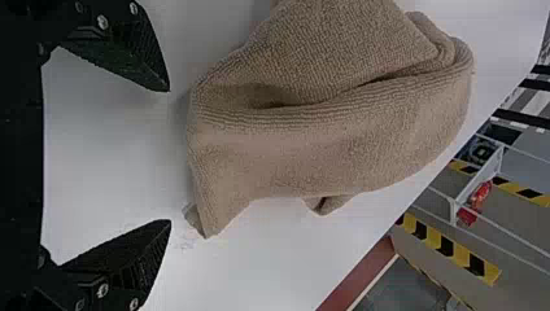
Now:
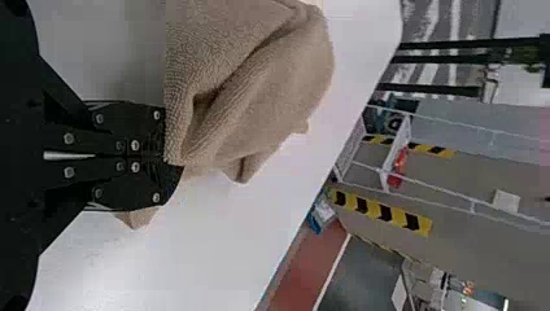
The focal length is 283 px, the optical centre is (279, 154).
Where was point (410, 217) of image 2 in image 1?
[475, 259]
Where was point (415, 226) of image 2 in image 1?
[479, 271]
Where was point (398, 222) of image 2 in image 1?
[460, 261]
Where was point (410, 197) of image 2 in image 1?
[480, 238]
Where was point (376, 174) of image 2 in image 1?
[447, 203]
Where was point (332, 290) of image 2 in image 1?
[365, 306]
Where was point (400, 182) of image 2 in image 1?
[473, 219]
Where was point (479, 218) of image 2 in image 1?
out of view
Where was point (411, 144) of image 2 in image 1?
[497, 179]
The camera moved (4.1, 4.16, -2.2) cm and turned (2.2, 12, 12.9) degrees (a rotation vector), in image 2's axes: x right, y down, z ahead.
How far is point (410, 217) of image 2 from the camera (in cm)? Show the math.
Same point in image 1: (475, 259)
Lens distortion: small
Corrected for the turn = (475, 259) rotated by (-2.2, -12, -12.9) degrees = (416, 223)
Disparity in x = 416 - 410 = 6 px, too small to triangulate
Depth by eye ≈ 201.4 cm
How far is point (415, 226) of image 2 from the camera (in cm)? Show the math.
Same point in image 1: (479, 271)
Lens distortion: small
Corrected for the turn = (479, 271) rotated by (-2.2, -12, -12.9) degrees = (422, 232)
Disparity in x = 422 - 415 = 7 px, too small to triangulate
Depth by eye ≈ 197.7 cm
